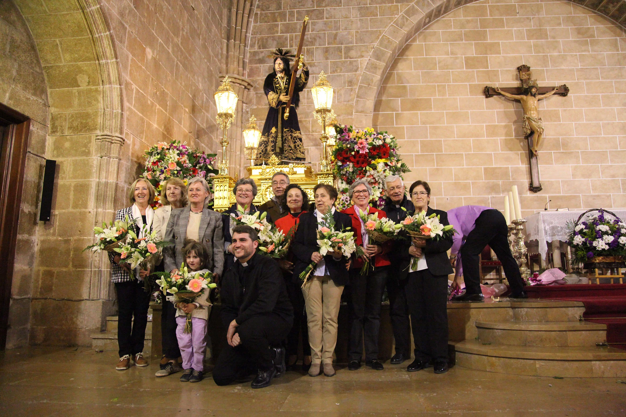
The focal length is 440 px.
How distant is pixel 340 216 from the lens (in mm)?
3562

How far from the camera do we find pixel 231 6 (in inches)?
372

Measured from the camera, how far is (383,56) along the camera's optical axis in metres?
9.13

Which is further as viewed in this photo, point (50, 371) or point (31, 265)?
point (31, 265)

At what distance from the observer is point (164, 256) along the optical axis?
3643 mm

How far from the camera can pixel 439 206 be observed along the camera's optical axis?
9.08 metres

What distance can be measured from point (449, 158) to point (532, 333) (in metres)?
6.24

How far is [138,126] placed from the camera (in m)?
5.83

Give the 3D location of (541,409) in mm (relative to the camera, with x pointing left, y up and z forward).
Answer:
(-1218, -1073, 2346)

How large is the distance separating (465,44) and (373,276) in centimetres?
791

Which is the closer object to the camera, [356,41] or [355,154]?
[355,154]

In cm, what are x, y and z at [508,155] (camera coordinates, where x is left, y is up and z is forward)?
(-411, 112, 927)

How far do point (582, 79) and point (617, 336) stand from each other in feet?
25.0

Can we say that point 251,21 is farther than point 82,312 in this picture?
Yes

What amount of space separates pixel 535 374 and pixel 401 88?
755cm

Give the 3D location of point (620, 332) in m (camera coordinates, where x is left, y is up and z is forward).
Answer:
(-2.54, -1.03, 3.64)

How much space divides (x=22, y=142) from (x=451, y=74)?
8131 millimetres

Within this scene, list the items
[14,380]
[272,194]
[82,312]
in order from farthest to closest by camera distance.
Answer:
[272,194] > [82,312] > [14,380]

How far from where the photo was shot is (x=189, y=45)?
7664mm

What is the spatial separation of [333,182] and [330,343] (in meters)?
2.81

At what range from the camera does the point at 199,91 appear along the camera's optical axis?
813cm

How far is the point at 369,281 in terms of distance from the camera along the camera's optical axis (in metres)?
3.63

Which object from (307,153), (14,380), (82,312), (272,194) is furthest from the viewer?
(307,153)
